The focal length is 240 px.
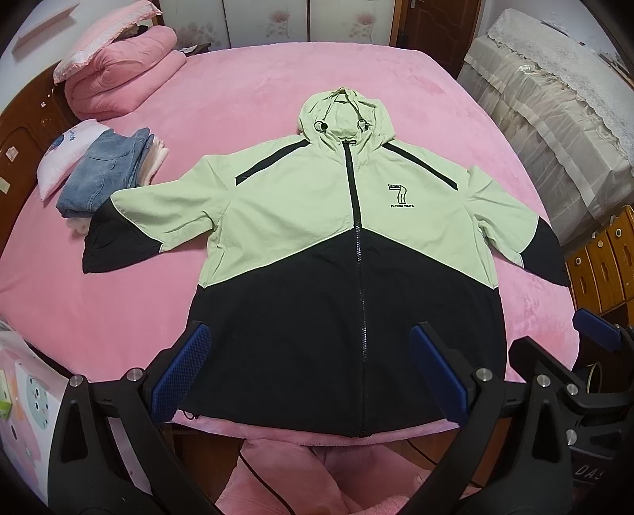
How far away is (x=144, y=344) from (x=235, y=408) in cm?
27.3

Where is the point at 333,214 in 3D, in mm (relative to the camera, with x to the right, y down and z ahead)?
(45, -92, 565)

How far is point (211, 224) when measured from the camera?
0.56 m

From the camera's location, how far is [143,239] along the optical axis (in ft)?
1.89

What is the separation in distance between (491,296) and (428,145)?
528 mm

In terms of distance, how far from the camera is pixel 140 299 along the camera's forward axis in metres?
0.50

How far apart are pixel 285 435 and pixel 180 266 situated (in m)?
0.45

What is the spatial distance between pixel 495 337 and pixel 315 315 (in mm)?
410

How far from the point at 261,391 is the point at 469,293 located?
1.579ft

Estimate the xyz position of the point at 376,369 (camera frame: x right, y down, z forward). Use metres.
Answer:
(0.114, 0.212, 0.401)

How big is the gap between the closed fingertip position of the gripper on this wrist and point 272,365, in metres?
0.35

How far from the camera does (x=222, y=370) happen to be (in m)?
0.42

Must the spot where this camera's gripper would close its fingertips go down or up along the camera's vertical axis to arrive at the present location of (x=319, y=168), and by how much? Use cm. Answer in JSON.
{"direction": "up", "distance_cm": 26.4}

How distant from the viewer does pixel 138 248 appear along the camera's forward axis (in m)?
0.56

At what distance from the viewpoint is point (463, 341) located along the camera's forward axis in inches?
16.25

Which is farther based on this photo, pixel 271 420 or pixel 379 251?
pixel 379 251

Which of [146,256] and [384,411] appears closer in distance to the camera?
[384,411]

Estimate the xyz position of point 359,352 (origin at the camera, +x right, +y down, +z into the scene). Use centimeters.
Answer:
(8.3, 18.2, 41.9)

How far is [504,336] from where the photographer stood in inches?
16.06

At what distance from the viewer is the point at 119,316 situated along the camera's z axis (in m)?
0.47

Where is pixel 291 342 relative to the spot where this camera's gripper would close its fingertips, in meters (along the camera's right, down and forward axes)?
(-0.043, 0.134, 0.308)

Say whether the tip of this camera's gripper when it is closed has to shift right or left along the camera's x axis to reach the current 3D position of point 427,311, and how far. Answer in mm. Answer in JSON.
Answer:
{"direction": "right", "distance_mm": 232}

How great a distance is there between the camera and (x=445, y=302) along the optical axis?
456mm

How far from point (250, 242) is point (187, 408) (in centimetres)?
39.6
